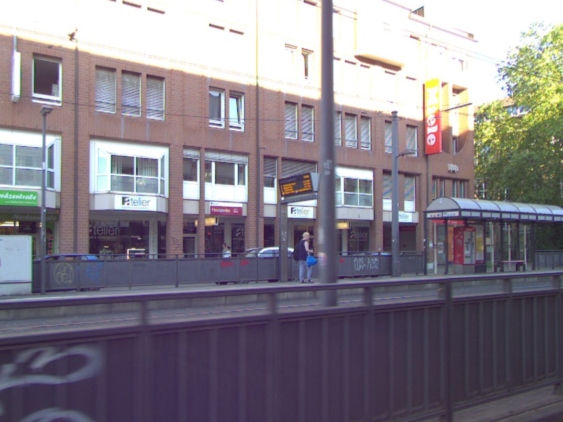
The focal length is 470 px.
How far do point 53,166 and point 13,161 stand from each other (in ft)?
6.21

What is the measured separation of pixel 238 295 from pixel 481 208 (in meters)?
12.3

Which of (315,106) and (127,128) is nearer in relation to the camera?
(315,106)

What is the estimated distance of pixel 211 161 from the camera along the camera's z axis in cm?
2517

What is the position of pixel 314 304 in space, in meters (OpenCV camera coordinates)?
(0.77, 2.15, 11.41)

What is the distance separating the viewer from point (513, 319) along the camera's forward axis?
3755 millimetres

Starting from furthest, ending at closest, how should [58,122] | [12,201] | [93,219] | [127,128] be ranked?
[93,219], [127,128], [58,122], [12,201]

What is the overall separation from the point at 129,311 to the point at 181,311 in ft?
3.74

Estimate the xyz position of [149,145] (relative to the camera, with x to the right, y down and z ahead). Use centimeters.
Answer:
(-656, -316, 2295)

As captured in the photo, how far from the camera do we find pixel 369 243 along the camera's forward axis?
32034 mm

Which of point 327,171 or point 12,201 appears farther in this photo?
point 12,201

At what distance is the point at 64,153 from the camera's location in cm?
2022

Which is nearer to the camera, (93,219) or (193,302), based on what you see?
(193,302)

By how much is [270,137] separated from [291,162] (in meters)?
2.09

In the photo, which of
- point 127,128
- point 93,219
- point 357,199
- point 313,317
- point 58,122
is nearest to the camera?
point 313,317

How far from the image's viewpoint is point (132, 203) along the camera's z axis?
70.0 ft

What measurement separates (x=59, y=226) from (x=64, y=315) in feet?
39.2

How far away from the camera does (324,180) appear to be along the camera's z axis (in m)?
2.87

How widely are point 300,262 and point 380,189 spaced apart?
19145 millimetres

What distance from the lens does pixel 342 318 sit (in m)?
9.47

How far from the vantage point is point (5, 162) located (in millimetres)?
18291

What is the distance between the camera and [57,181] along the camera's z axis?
66.2ft

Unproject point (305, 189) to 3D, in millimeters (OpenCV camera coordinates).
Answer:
(705, -612, 14864)
